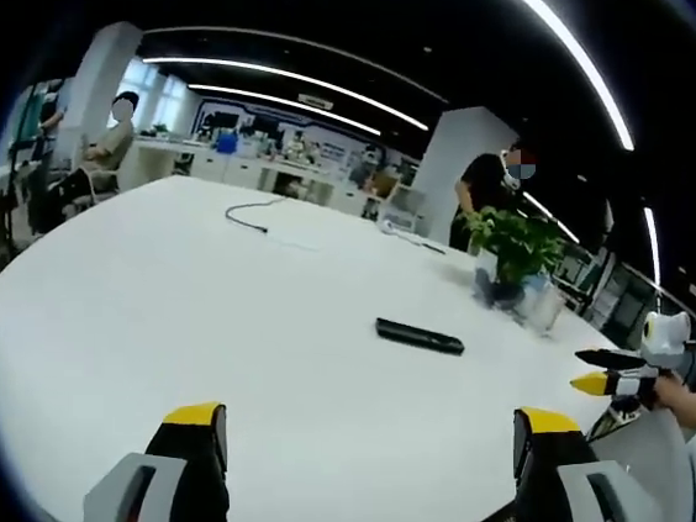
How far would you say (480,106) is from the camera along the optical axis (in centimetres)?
265.8

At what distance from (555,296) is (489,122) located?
10.064ft

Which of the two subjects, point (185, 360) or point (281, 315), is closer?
point (185, 360)

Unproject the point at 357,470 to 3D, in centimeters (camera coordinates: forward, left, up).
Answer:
(16.1, -0.3, -16.8)

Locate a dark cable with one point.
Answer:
(263,230)

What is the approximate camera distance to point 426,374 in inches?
12.15

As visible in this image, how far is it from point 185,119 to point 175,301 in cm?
663.7

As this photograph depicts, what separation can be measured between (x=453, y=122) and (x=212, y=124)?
13.954 feet

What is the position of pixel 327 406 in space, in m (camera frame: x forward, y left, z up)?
(0.220, 0.022, -0.137)

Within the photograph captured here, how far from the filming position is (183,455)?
54 mm

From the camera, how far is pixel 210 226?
0.532m

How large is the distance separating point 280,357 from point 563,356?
2.308 ft

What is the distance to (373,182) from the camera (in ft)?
9.171

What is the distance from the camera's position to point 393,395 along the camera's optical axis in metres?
0.258

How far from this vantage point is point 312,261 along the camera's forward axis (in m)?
0.540

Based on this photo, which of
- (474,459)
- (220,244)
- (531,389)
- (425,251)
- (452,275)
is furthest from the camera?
(425,251)

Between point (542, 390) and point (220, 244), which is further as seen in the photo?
point (220, 244)

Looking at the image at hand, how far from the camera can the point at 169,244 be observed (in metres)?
0.394
